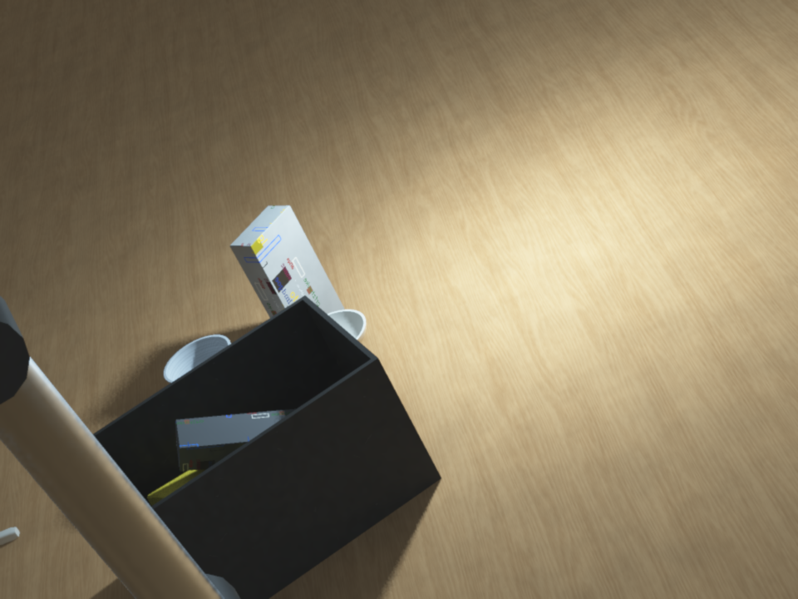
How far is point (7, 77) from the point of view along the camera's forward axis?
3.504 metres

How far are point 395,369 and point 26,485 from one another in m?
0.519

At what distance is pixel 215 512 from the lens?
160.4cm

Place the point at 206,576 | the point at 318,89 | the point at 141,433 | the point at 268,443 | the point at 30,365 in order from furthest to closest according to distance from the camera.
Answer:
the point at 318,89
the point at 141,433
the point at 268,443
the point at 206,576
the point at 30,365

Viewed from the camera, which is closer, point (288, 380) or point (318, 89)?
point (288, 380)

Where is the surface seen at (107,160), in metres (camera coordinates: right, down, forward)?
(-0.522, -0.250, 2.860)

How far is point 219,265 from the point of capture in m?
2.337

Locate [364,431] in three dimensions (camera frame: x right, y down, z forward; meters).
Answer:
(-0.036, 0.136, 1.649)

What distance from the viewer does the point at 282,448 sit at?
1.613 meters

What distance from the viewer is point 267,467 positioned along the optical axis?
1.613m

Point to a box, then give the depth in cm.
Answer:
(283, 263), 199.7 cm

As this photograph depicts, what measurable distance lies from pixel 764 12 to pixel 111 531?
138.3 cm

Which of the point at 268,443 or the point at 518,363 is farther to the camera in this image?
the point at 518,363

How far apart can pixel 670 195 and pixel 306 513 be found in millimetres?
648

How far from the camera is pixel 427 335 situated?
76.82 inches

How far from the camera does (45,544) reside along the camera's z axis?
1.925 meters

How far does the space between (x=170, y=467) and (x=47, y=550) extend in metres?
0.236

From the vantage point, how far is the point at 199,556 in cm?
161.3
